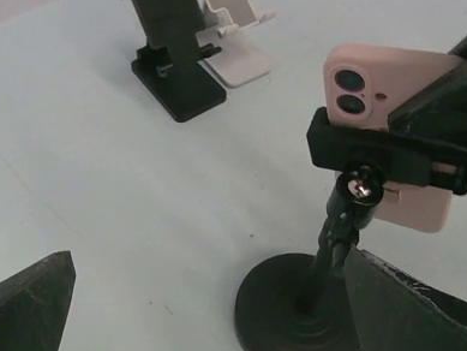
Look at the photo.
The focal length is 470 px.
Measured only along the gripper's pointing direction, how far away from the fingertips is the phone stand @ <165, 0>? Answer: About 37.4 centimeters.
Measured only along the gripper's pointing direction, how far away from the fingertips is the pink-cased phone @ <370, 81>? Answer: About 11.4 centimeters.
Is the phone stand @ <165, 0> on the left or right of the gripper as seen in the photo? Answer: Confirmed: left.
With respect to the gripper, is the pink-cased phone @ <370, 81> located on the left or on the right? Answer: Right, no doubt.
